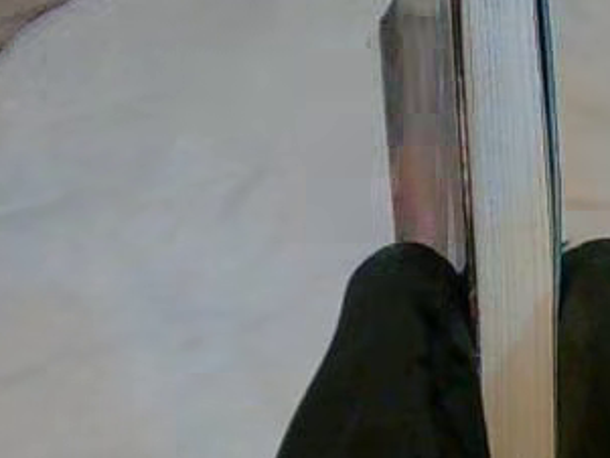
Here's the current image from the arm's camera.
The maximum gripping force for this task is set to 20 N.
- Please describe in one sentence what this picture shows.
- The picture shows two black gripper fingers on either side of a book with pale page edges, against a whitish, slightly creased surface.
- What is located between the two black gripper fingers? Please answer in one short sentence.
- A book is located between the two black gripper fingers.
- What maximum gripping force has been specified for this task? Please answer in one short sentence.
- The specified maximum gripping force is 20 N.
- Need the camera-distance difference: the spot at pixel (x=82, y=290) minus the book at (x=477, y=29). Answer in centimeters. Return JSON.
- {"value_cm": 31.3}
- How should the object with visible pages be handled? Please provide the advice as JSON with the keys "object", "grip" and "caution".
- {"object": "book", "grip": "hold firmly across both covers", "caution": "keep the covers closed and avoid bending the pages"}
